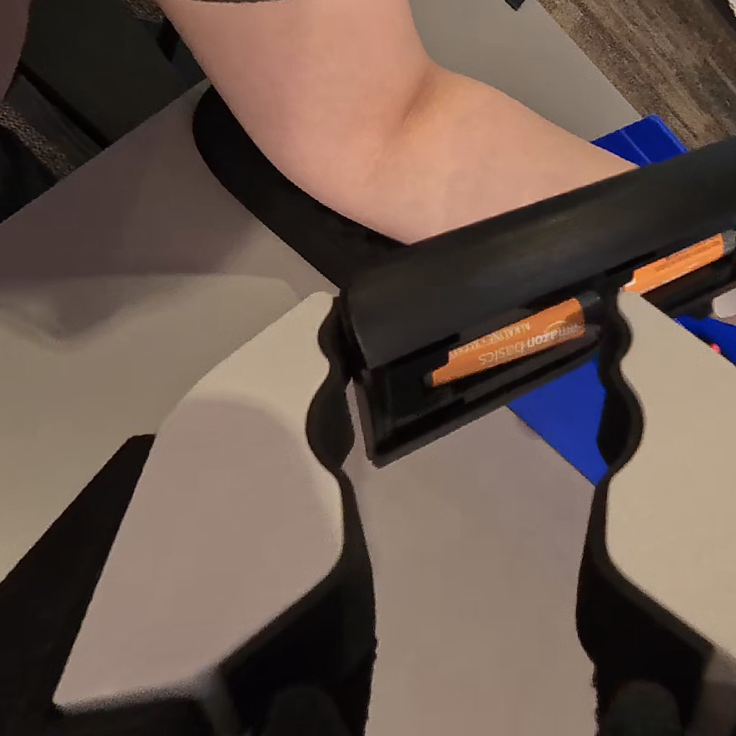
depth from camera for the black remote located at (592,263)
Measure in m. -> approx. 0.133 m
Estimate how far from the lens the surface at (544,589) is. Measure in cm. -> approx. 40.7 cm
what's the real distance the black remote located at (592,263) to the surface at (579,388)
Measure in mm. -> approx. 245 mm
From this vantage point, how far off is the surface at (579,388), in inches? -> approx. 14.3 in
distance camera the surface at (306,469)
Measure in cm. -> approx. 9.0 cm
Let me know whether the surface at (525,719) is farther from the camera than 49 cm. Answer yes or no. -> no
